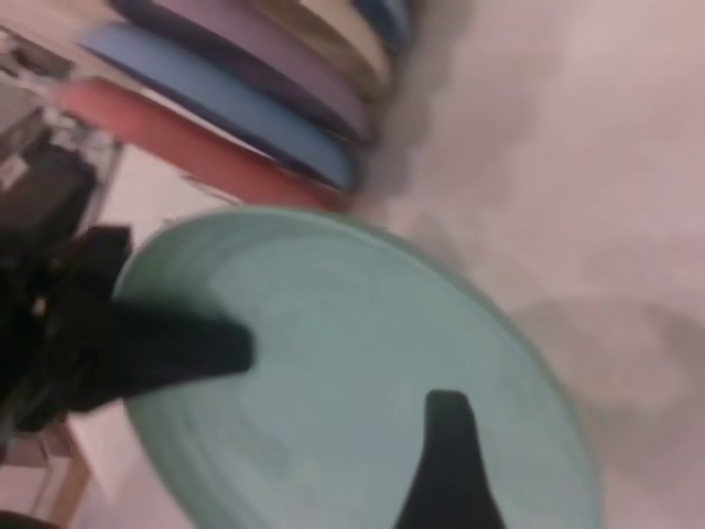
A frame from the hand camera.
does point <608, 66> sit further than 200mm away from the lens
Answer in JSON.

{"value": true}

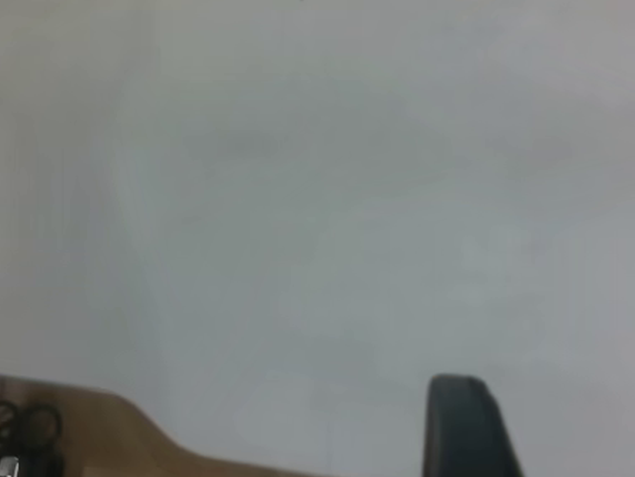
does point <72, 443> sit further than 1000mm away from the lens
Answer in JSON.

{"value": true}

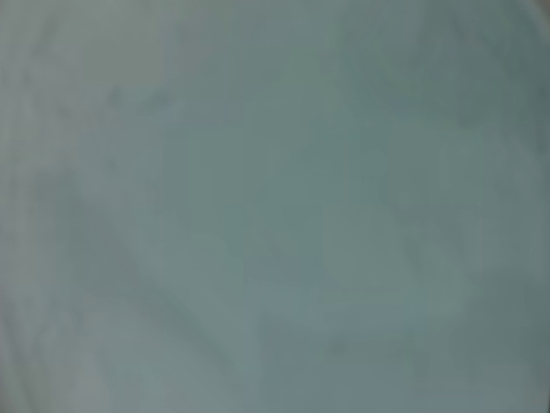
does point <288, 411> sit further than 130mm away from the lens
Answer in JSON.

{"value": true}

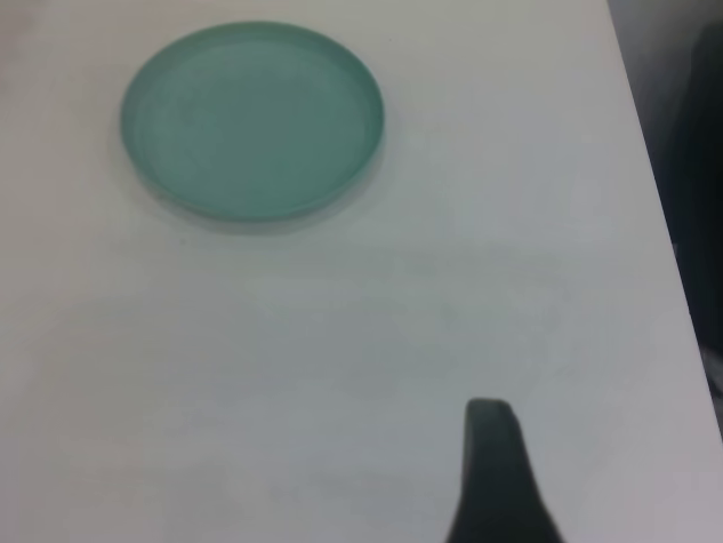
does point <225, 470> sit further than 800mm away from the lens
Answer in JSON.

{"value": false}

